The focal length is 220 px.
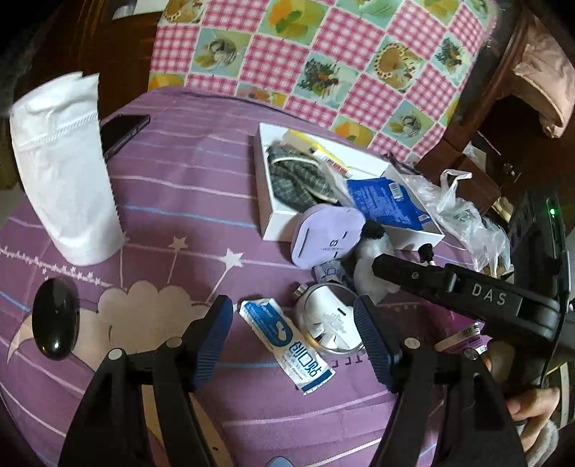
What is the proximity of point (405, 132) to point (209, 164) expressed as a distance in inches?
19.92

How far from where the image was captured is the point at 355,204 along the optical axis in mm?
241

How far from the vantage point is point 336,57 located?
340 millimetres

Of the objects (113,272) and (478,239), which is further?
(478,239)

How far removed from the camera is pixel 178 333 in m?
0.125

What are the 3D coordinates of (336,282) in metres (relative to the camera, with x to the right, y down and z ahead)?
(0.037, 0.035, 0.182)

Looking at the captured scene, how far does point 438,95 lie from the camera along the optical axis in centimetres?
36.8

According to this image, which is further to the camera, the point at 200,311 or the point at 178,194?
the point at 178,194

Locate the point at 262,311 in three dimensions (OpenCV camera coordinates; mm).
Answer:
(-21, 49, 149)

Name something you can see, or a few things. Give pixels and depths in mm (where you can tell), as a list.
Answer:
- black mouse (56, 320)
- paper roll (65, 169)
- blue-and-white sachet (288, 345): 140 mm

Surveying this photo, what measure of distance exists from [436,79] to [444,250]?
1.355 feet

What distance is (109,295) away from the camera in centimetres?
11.7

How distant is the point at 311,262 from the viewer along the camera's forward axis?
0.639 feet

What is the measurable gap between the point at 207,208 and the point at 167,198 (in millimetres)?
44

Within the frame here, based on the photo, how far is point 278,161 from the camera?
0.226 meters

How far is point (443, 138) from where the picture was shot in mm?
488

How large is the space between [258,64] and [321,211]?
0.418 m

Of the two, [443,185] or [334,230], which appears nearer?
[334,230]
